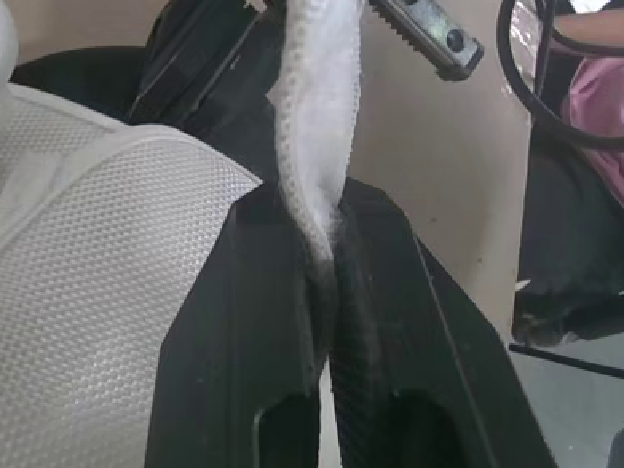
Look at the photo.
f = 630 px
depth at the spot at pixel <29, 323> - 0.096 m
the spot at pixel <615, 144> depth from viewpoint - 0.220 m
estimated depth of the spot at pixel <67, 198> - 0.110 m
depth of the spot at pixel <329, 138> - 0.075 m
